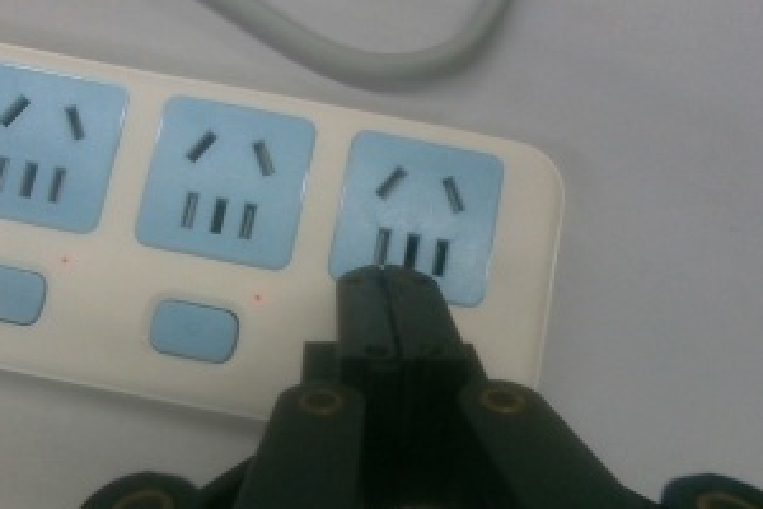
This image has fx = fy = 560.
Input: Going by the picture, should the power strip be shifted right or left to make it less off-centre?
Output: right
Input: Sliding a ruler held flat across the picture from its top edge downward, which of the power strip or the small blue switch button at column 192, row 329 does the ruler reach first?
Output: the power strip
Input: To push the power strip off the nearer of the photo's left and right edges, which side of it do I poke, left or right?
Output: right
